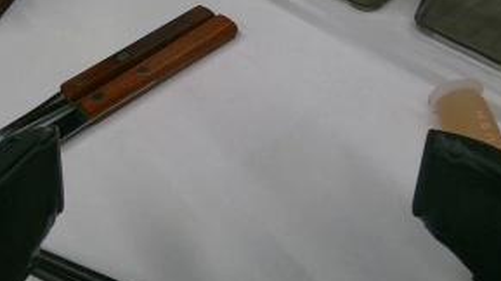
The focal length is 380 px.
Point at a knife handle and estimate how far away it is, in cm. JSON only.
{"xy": [85, 82], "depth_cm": 19.6}
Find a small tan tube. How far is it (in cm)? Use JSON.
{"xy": [458, 104], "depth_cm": 15.9}
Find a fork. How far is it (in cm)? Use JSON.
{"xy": [113, 82], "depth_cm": 19.4}
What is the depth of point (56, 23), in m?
0.26
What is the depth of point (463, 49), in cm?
19.2
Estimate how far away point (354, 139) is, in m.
0.17
